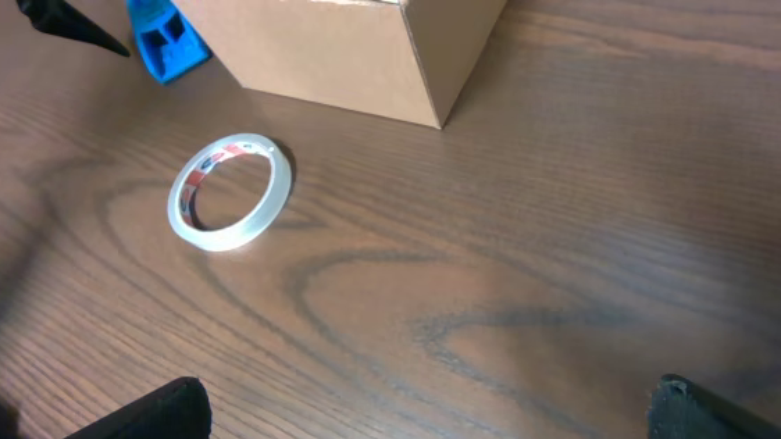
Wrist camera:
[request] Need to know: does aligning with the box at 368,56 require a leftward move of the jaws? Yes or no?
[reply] Yes.
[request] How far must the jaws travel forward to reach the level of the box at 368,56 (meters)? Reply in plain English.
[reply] The box at 368,56 is 0.229 m ahead.
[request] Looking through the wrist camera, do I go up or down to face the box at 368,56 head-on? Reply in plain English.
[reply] Go up to aim at the box at 368,56.
